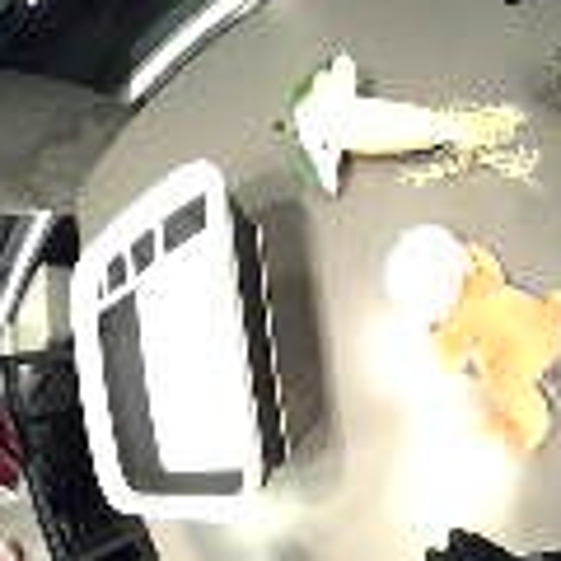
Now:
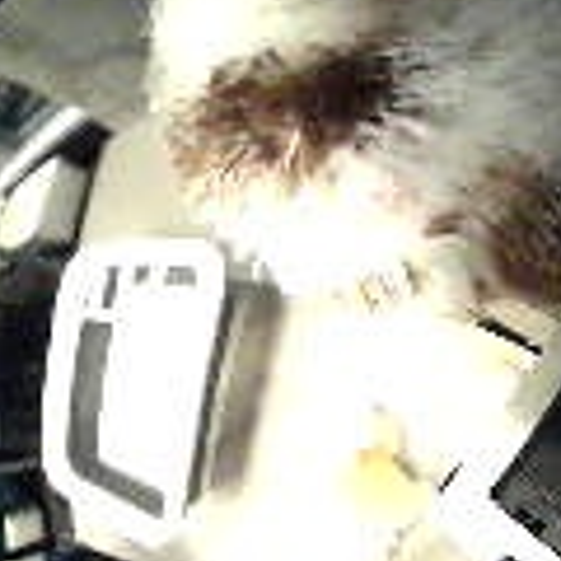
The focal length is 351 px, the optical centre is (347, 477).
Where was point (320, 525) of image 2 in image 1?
[443, 425]
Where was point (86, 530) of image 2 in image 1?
[173, 560]
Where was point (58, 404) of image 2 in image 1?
[100, 421]
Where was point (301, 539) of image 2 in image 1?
[425, 455]
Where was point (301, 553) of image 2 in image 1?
[431, 474]
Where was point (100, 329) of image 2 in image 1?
[124, 334]
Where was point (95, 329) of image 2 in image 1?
[119, 334]
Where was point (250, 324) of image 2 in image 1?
[275, 246]
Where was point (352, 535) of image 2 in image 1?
[489, 417]
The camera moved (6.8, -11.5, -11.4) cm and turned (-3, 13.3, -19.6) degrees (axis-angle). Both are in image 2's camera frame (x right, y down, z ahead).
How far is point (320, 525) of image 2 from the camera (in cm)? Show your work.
Same point in image 1: (443, 425)
Lens distortion: small
Corrected for the turn = (443, 425) rotated by (3, -13.3, 19.6) degrees = (375, 429)
Disparity in y = 429 - 525 = -96 px
Pixels from centre = 429 - 477 = -48 px
Depth = (focal length * move down - pixels from centre * move ahead) / disparity = (351 * (-11.5) - (-48) * (-11.4)) / (-96) = (-4036.5 - 547.2) / (-96) = -4583.7 / (-96) = 47.7 cm
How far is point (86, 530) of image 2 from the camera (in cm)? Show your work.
Same point in image 1: (173, 560)
Lens distortion: too large to triangulate
Depth ~ 65.8 cm
